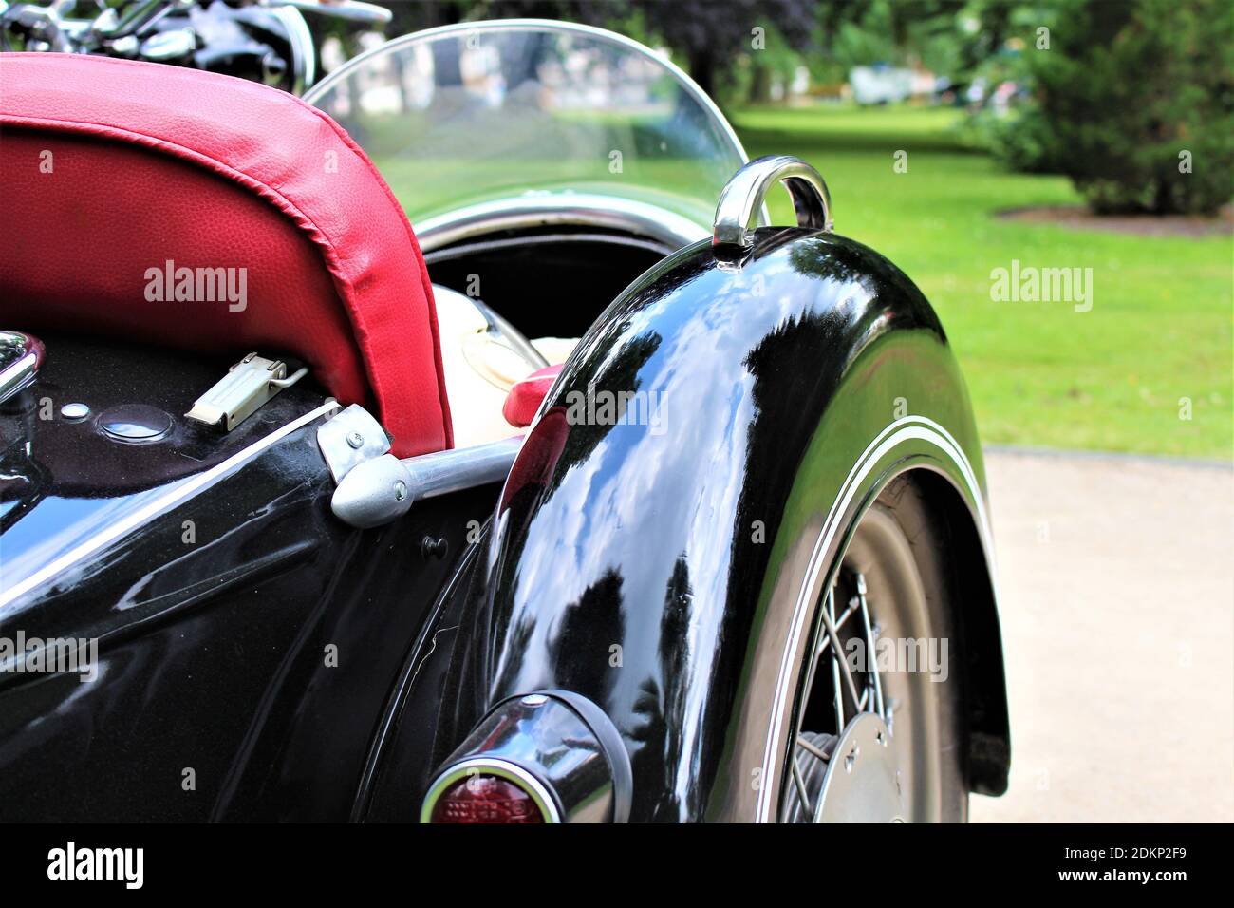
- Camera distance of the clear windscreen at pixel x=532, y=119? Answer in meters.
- 1.828 meters.
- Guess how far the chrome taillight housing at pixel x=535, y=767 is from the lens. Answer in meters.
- Around 1.050 meters.
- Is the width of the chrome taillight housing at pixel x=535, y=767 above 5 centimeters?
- Yes
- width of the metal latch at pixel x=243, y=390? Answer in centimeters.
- That'd be about 2.9 centimeters.
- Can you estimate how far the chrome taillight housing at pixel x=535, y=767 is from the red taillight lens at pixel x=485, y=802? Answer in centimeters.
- I get 3.2 centimeters.
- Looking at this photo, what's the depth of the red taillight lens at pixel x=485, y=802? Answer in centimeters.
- The depth is 105.0 centimeters.
